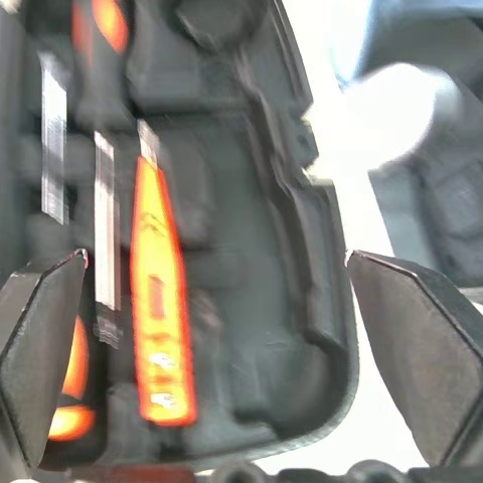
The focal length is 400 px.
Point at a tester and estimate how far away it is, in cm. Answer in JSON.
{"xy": [157, 331], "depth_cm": 14.8}
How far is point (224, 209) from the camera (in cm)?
18.5
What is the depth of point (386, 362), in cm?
8.6
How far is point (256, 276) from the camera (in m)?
0.176
